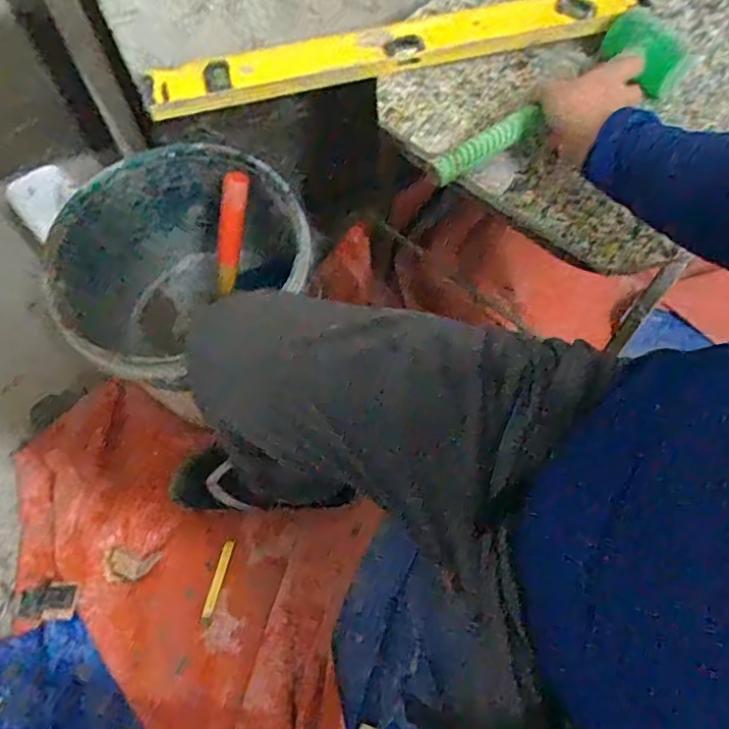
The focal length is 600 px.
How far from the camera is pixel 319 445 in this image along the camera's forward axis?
0.836 meters

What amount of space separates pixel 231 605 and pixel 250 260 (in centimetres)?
51.3

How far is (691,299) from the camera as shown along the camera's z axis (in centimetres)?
65.6

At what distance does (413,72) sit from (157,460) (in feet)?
2.035

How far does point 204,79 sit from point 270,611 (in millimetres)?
679

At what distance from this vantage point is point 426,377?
0.765 m

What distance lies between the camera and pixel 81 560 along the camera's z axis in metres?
0.821

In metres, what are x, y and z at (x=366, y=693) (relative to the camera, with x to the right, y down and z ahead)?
(0.002, 0.419, 0.757)

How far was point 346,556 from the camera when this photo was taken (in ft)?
2.695

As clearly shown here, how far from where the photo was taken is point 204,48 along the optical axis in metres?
0.737

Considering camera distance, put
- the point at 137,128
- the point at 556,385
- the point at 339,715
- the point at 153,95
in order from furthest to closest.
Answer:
the point at 137,128 > the point at 339,715 > the point at 153,95 > the point at 556,385

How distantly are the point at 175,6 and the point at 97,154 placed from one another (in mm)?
540

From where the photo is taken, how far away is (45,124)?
42.98 inches

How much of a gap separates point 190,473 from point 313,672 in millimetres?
316

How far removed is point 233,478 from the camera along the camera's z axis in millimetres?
853

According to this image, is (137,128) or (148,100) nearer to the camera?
(148,100)

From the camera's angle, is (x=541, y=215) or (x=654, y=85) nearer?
(x=541, y=215)

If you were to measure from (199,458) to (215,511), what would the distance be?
0.260ft

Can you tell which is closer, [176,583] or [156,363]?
[156,363]

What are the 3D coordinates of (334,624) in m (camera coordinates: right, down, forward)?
(-0.040, 0.350, 0.801)

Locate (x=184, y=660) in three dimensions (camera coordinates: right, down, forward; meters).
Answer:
(-0.237, 0.391, 0.791)

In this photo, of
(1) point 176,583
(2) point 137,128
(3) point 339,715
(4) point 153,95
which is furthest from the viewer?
(2) point 137,128

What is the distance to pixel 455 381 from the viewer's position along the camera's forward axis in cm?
75.2
